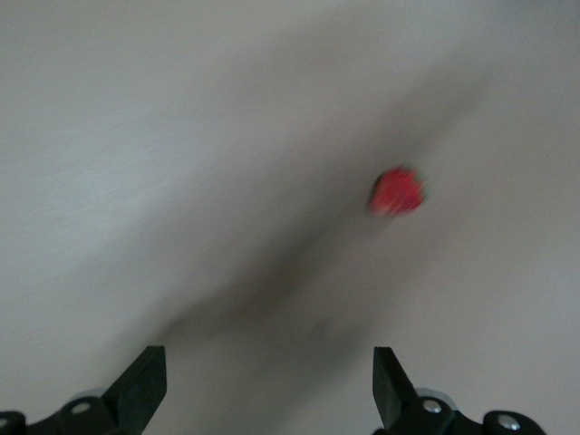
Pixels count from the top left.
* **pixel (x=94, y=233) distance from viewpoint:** 193 millimetres
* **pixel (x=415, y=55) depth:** 243 millimetres
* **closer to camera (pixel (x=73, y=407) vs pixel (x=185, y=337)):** Pixel (x=73, y=407)
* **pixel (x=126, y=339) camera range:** 199 millimetres
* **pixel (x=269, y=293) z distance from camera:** 221 millimetres
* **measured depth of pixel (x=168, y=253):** 204 millimetres
